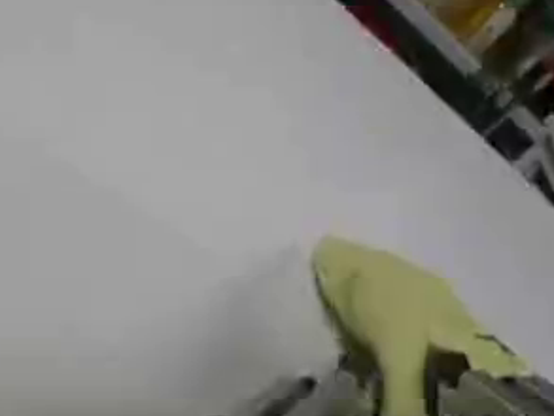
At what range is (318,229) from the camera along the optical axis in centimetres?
29.7

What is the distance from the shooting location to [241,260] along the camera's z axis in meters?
0.243

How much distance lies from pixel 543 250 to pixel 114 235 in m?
0.450

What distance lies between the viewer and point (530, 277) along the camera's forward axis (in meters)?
0.469

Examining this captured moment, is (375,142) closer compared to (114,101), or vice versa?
(114,101)

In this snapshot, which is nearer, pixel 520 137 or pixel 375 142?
pixel 375 142

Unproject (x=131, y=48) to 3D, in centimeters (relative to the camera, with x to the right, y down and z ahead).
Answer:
(-6.2, -7.0, 28.4)

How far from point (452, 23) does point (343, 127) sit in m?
1.018

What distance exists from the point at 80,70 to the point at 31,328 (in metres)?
0.117

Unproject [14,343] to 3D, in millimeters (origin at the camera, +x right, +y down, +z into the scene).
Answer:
(-63, 33, 162)

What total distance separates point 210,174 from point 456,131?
0.383m

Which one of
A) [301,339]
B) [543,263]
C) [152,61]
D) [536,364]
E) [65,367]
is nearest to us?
[65,367]

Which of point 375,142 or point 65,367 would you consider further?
point 375,142

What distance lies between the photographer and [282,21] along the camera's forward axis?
17.35 inches

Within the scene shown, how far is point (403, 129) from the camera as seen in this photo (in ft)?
1.566

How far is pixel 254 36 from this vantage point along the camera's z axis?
0.389m

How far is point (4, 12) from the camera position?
0.241m

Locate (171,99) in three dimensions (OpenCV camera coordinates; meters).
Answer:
(-0.045, -0.047, 0.280)

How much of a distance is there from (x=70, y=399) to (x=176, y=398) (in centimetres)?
3.1

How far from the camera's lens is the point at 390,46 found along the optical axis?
139.1 centimetres

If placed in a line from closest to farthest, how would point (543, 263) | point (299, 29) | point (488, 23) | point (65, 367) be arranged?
point (65, 367) → point (299, 29) → point (543, 263) → point (488, 23)

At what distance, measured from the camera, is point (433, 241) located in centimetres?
38.1

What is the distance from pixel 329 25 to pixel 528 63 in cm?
86.6
